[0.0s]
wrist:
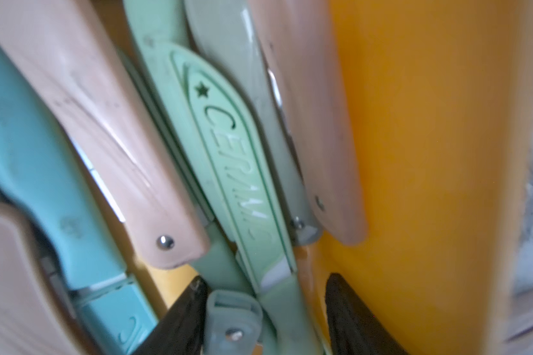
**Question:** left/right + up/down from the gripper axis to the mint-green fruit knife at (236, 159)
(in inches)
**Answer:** 0.3 inches to the left, 2.3 inches up.

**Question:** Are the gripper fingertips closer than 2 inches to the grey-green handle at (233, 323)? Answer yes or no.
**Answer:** Yes.

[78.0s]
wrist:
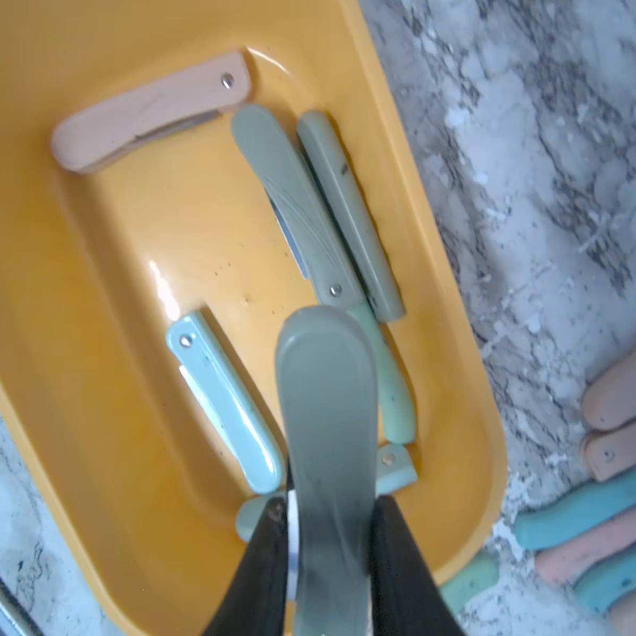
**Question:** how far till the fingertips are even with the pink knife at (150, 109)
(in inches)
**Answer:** Around 5.0 inches.

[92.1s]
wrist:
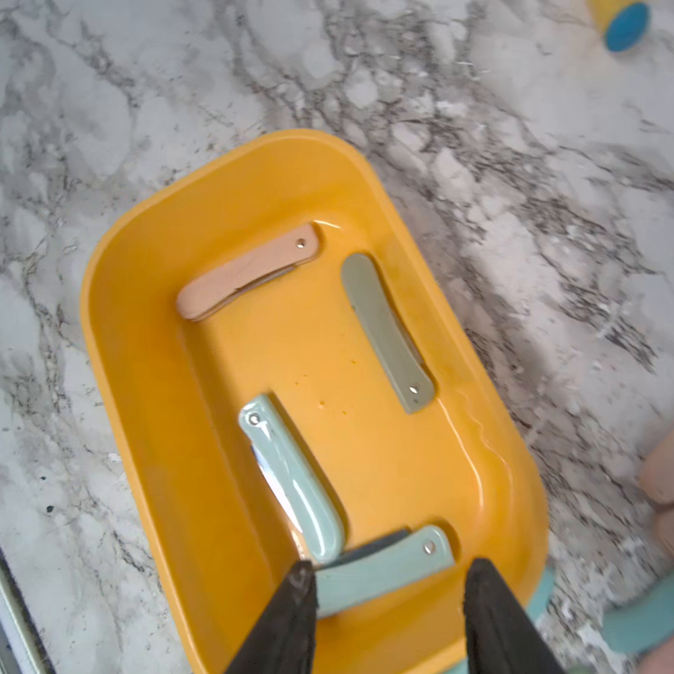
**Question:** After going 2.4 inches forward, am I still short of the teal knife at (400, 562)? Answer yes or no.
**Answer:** Yes.

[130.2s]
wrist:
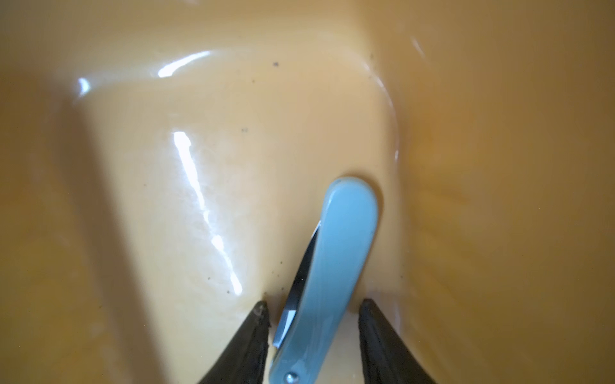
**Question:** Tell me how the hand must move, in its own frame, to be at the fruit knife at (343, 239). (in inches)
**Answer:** 0.5 inches to the right, 1.3 inches up, 0.3 inches forward.

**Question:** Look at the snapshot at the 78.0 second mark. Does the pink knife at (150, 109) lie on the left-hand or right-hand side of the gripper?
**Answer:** Left.

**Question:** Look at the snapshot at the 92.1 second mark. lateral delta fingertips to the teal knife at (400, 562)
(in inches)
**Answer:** 0.4 inches to the right.

